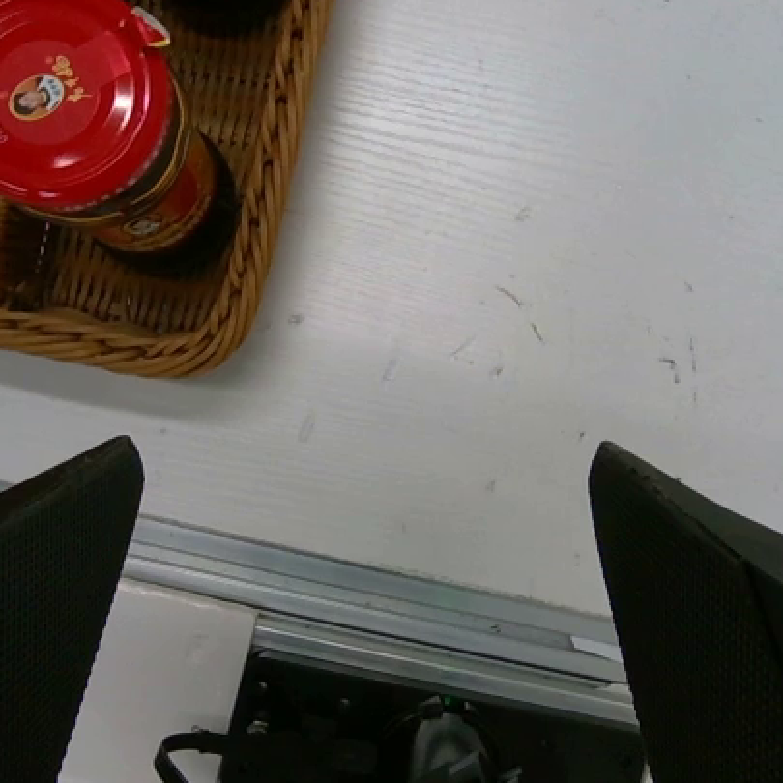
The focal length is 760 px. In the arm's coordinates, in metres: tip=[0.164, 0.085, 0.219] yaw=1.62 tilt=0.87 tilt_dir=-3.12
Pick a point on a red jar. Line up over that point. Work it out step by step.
Red jar: at (60, 109)
Going straight down, the gripper lands at: (367, 398)
Offset right in the picture ≈ -0.086 m
Offset up in the picture ≈ 0.088 m
Picture right, in the arm's axes = (cos(yaw), sin(yaw)) = (cos(1.62), sin(1.62)) = (-0.049, 0.999)
Picture up, in the arm's axes = (-sin(yaw), cos(yaw)) = (-0.999, -0.049)
Move = offset right × picture right + offset up × picture up = -0.086 × (-0.049, 0.999) + 0.088 × (-0.999, -0.049) = (-0.084, -0.090) m
Target = tip + move = (0.164, 0.085) + (-0.084, -0.090) = (0.080, -0.005) m
Length of the move = √((-0.084)² + (-0.090)²) = 0.123 m
Already lined up (within 0.02 m)? 0.123 ≥ 0.02, so no
